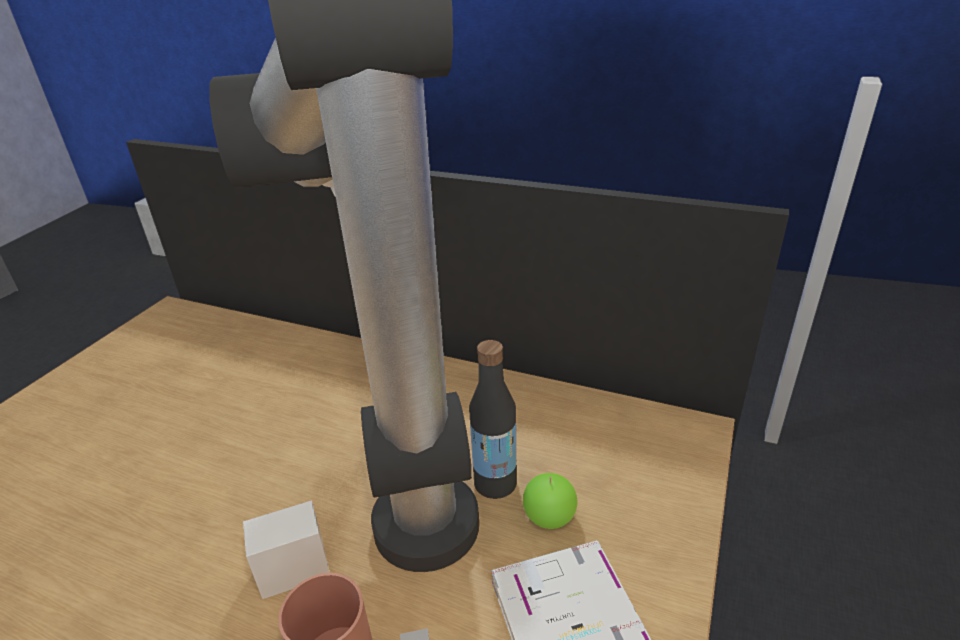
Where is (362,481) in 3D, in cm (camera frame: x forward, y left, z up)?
(89.8, 16.6, -22.8)

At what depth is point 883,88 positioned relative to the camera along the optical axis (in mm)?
2475

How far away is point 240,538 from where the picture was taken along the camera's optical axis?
82.4 centimetres

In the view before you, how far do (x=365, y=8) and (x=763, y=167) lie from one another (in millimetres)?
2736

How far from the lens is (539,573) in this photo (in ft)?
2.427

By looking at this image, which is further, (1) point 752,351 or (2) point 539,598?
(1) point 752,351

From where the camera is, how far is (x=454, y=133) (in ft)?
10.138

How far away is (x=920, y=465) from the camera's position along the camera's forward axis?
1943 millimetres

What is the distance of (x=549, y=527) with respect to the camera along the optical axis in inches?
31.28

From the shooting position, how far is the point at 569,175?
3034mm

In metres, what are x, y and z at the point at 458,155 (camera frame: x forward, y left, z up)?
(3.146, 0.106, 0.814)

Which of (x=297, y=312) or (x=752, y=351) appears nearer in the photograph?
(x=752, y=351)

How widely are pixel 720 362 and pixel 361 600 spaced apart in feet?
2.071

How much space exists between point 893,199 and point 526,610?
272.7cm

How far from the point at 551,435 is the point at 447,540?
0.259m

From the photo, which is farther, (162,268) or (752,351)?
(162,268)

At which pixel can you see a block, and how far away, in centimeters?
(284, 548), 72.0 centimeters

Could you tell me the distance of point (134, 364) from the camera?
45.63 inches
